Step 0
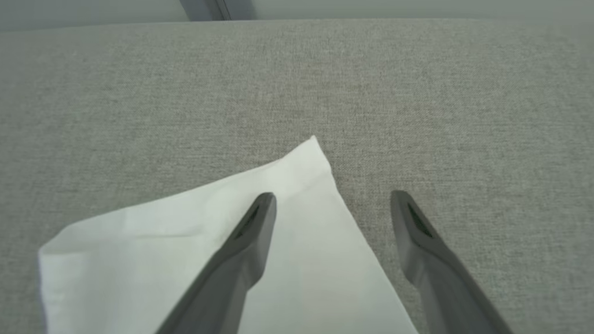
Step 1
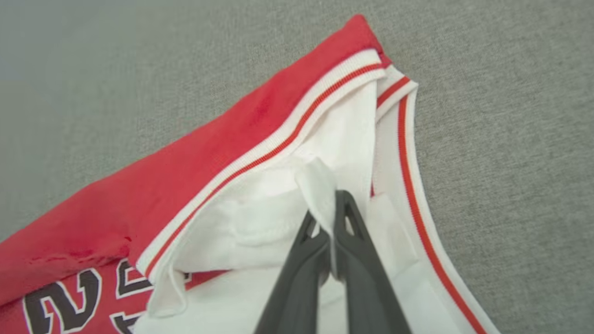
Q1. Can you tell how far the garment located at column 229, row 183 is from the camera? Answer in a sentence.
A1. From the viewpoint of this photo, the garment located at column 229, row 183 is 13.3 cm away.

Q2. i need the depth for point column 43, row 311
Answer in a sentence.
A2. By my estimate, point column 43, row 311 is 19.8 cm from the camera.

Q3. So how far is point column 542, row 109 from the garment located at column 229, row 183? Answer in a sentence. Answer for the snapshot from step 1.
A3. The actual distance between point column 542, row 109 and the garment located at column 229, row 183 is close to 14.5 cm.

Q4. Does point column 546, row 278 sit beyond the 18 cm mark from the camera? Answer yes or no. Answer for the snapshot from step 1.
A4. No

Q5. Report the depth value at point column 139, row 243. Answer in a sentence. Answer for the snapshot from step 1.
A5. The distance from the camera to point column 139, row 243 comes out to 15.0 cm.

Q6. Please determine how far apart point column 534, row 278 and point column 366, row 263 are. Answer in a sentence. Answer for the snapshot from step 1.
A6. Taking depth into account, point column 534, row 278 and point column 366, row 263 are 8.4 cm apart.

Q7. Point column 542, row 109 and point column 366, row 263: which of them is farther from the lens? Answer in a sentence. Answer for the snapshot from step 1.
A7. Measured from the camera, the farther of point column 542, row 109 and point column 366, row 263 is point column 542, row 109.

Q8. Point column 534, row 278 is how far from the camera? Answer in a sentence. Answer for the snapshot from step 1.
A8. Along the camera's viewing axis, point column 534, row 278 is 10.1 cm out.

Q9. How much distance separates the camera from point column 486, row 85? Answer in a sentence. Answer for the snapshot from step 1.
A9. Looking through the camera, point column 486, row 85 is about 13.0 cm away.

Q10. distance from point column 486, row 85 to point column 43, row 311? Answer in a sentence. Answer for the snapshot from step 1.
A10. The distance separating point column 486, row 85 and point column 43, row 311 is roughly 30.6 cm.

